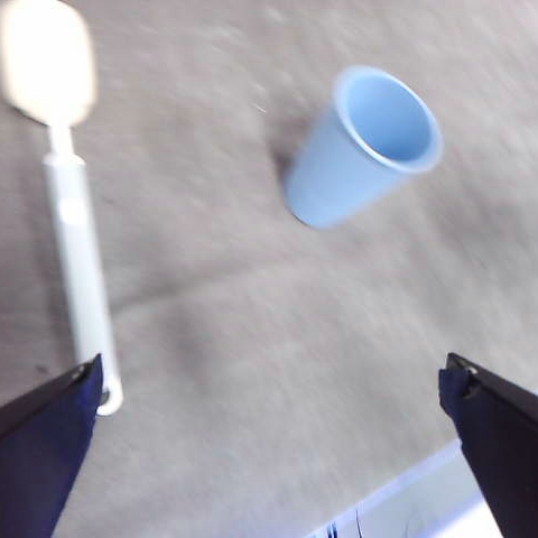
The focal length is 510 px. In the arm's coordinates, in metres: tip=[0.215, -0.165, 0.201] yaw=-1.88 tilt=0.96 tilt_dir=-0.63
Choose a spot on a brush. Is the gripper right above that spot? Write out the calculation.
Brush: at (75, 257)
Spot straight below the gripper: (134, 477)
Error right in the image ≈ -0.054 m
Error up in the image ≈ 0.118 m
Image right, in the arm's axes = (cos(yaw), sin(yaw)) = (cos(-1.88), sin(-1.88)) = (-0.304, -0.953)
Image up, in the arm's axes = (-sin(yaw), cos(yaw)) = (0.953, -0.304)
Move = error right × image right + error up × image up = -0.054 × (-0.304, -0.953) + 0.118 × (0.953, -0.304) = (0.129, 0.016) m
New position = tip + move = (0.215, -0.165) + (0.129, 0.016) = (0.344, -0.149) m
Length of the move = √(0.129² + 0.016²) = 0.130 m
Lined up (within 0.02 m)? 0.130 ≥ 0.02, so no
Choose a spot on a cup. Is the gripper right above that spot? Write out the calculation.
Cup: at (355, 150)
Spot straight below the gripper: (134, 477)
Error right in the image ≈ 0.099 m
Error up in the image ≈ 0.192 m
Image right, in the arm's axes = (cos(yaw), sin(yaw)) = (cos(-1.88), sin(-1.88)) = (-0.304, -0.953)
Image up, in the arm's axes = (-sin(yaw), cos(yaw)) = (0.953, -0.304)
Move = error right × image right + error up × image up = 0.099 × (-0.304, -0.953) + 0.192 × (0.953, -0.304) = (0.153, -0.153) m
New position = tip + move = (0.215, -0.165) + (0.153, -0.153) = (0.368, -0.318) m
Length of the move = √(0.153² + (-0.153)²) = 0.216 m
Lined up (within 0.02 m)? 0.216 ≥ 0.02, so no
